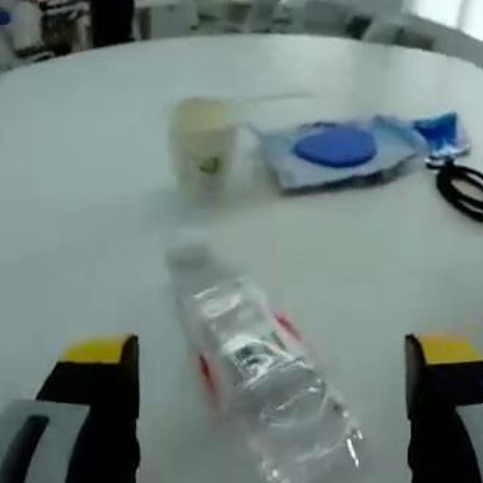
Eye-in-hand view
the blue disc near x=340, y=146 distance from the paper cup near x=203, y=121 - 7.0 in.
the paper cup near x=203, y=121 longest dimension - 3.8 in.
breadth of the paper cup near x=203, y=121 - 2.1 in.
